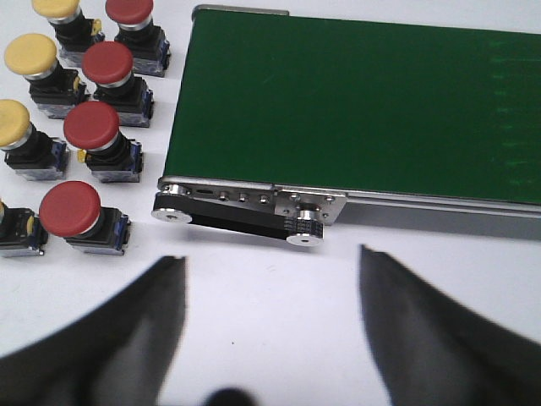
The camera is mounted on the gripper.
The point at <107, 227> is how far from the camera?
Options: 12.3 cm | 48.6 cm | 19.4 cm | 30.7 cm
30.7 cm
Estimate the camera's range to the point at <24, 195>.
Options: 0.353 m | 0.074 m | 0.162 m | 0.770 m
0.353 m
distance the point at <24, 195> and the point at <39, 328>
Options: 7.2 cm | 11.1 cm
11.1 cm
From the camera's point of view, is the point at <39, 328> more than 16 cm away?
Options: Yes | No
Yes
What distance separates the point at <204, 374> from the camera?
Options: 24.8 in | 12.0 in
12.0 in
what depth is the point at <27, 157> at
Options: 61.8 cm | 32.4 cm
32.4 cm
